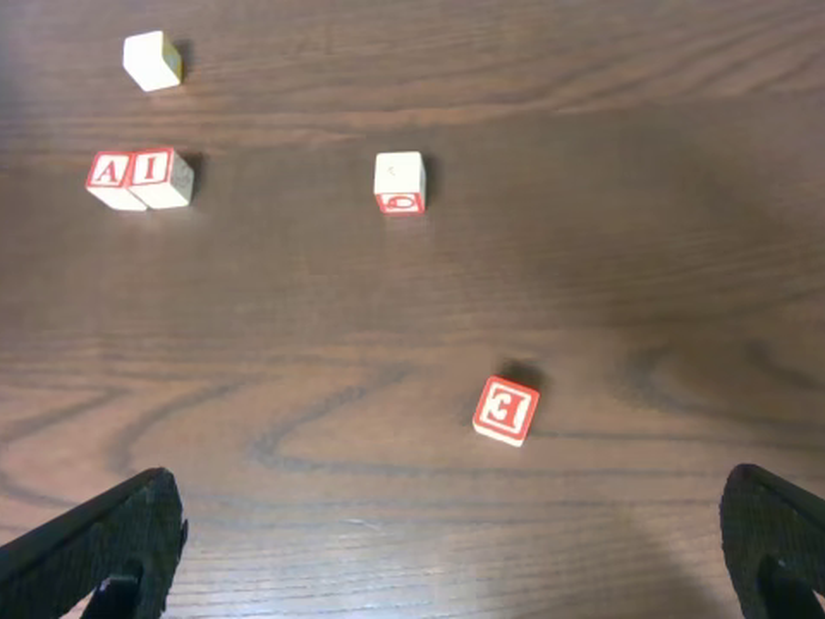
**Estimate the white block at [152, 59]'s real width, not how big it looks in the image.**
approximately 4.1 centimeters

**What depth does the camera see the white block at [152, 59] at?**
approximately 42.7 centimeters

